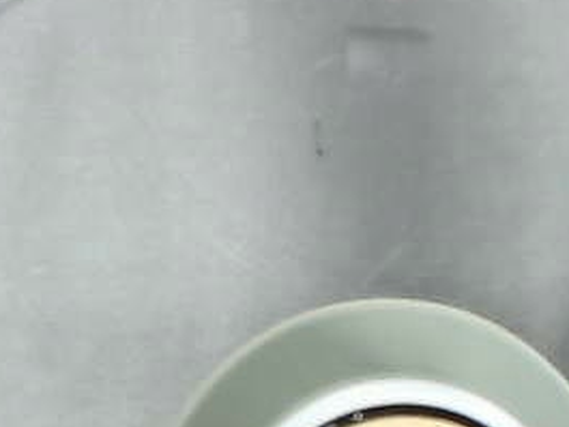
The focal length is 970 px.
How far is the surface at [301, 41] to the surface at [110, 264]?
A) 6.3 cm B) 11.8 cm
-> B
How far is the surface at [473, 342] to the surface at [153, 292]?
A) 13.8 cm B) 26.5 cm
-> B
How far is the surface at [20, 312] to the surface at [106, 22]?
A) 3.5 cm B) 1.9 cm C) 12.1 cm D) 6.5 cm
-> C
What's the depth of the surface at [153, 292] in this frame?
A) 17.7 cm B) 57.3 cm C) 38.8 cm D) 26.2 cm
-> C
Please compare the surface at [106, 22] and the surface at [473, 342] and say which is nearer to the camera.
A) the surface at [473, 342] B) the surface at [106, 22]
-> A
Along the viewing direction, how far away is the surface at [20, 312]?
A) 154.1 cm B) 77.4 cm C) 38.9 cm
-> C
